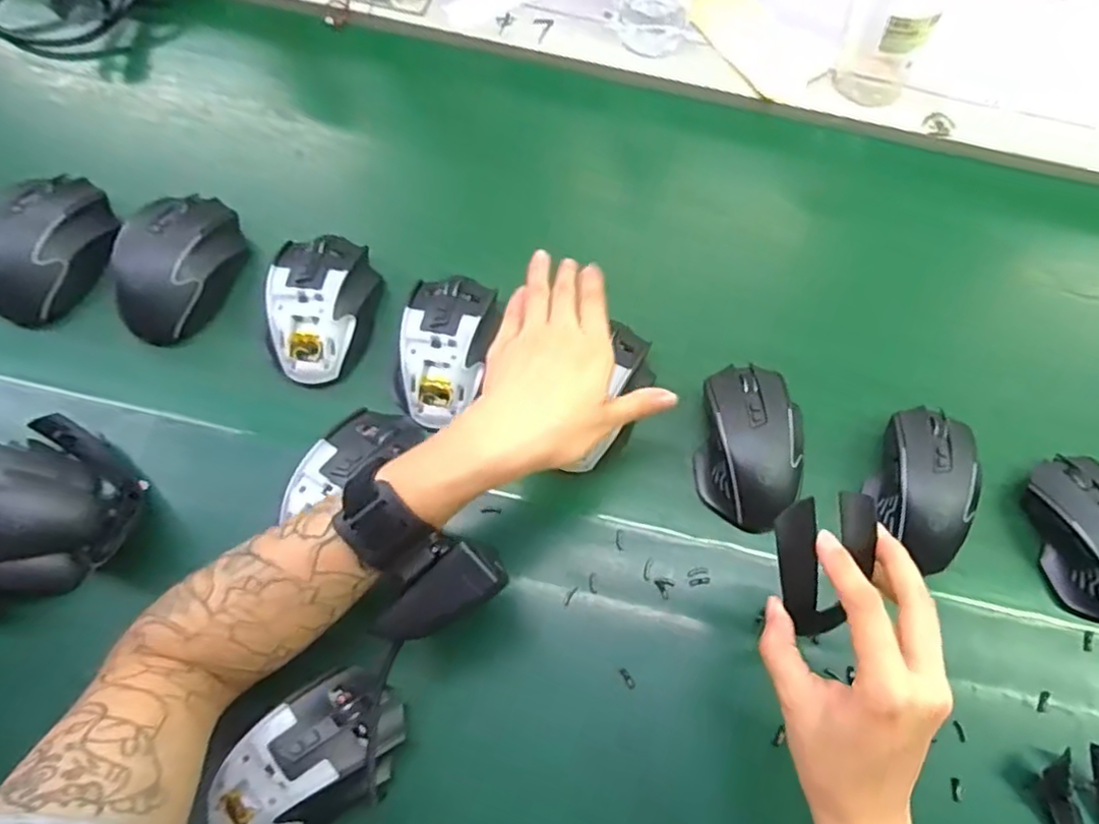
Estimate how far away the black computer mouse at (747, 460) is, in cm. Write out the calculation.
Edge pixels: (763, 368), (743, 531)
Physical size ≈ 11.3 cm
Size in the image = √((763 − 743)² + (531 − 368)²) = 164 px
Focal length ≈ 660 px
Depth = focal length × physical size / size in the image = 660 × 11.3 / 164 = 45.5 cm
